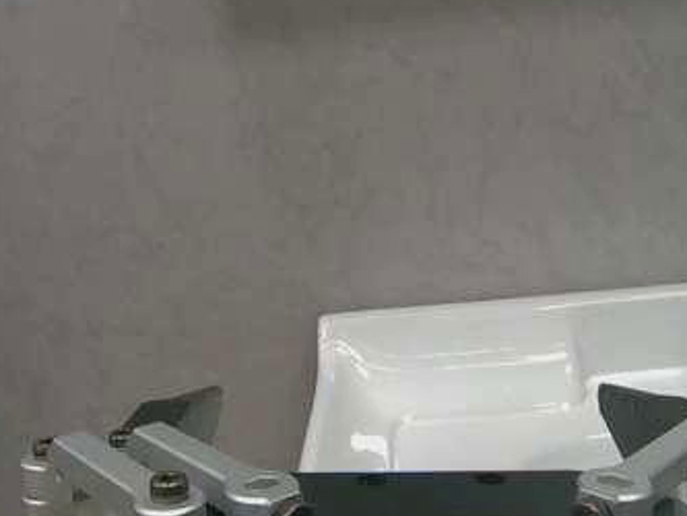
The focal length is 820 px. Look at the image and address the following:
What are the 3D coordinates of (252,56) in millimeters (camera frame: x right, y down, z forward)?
(-75, -165, 664)

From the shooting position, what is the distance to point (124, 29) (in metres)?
0.664

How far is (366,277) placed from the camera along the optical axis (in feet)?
2.314

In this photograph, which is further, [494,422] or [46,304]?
[46,304]

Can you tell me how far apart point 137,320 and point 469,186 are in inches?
12.25

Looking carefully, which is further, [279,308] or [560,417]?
[279,308]

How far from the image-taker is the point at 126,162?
0.690 meters

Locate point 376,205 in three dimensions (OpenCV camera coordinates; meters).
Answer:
(0.028, -0.045, 0.690)

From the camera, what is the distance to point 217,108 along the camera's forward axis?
0.676m

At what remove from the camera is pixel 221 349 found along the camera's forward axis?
72.7 centimetres

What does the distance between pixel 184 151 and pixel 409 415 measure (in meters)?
0.285

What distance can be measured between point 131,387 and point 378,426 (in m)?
0.239

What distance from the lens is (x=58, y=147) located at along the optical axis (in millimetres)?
690

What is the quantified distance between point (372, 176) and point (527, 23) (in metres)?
0.178

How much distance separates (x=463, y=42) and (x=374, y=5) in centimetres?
7.8

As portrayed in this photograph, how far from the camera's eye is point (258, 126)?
67.8cm

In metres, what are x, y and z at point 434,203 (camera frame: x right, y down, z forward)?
(0.077, -0.047, 0.687)

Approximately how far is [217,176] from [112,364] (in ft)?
0.641

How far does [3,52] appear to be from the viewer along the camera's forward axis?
67.4 centimetres

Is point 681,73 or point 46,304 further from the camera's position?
point 46,304

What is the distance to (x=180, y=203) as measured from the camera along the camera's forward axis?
0.697 m
